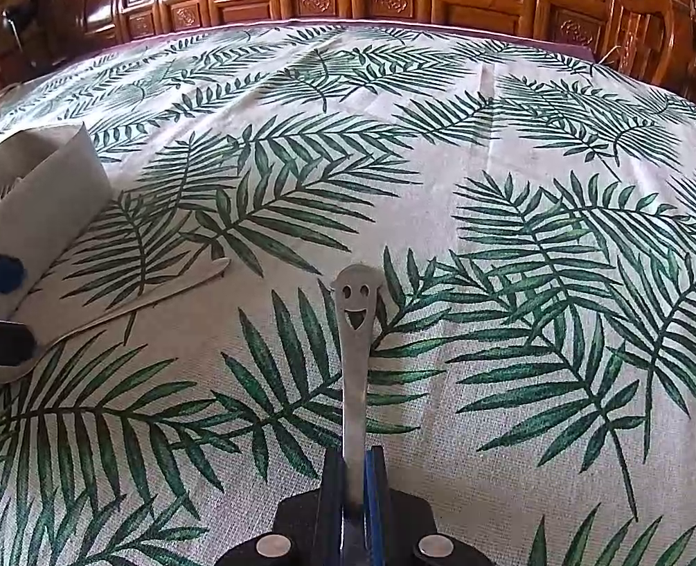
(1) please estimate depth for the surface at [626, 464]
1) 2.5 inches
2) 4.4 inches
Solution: 2
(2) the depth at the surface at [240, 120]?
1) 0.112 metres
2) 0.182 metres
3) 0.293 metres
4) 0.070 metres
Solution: 3
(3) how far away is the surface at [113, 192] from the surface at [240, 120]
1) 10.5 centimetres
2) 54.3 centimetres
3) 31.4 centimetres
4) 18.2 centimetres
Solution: 1
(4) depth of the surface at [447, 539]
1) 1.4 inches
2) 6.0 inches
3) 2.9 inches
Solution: 3
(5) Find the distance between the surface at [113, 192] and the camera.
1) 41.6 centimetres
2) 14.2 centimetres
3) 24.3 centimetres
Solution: 3
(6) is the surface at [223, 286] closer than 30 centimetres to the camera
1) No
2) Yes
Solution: 2
